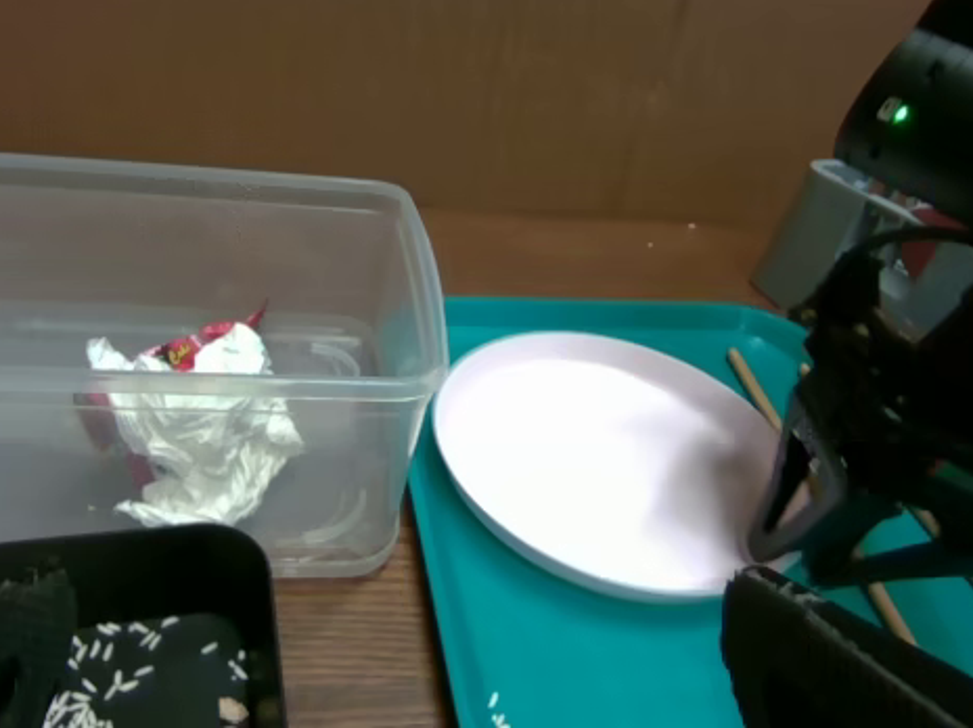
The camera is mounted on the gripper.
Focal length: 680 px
The horizontal and vertical correction to target the teal tray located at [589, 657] is 7.4 centimeters to the right and 15.2 centimeters down.
The approach depth from the fingertips to the teal tray is about 11.5 centimeters.
Moving straight along its axis, the tool tip reaches the level of the plate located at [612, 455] after 22.7 centimeters.
In this image, the plate sits on the gripper's right.
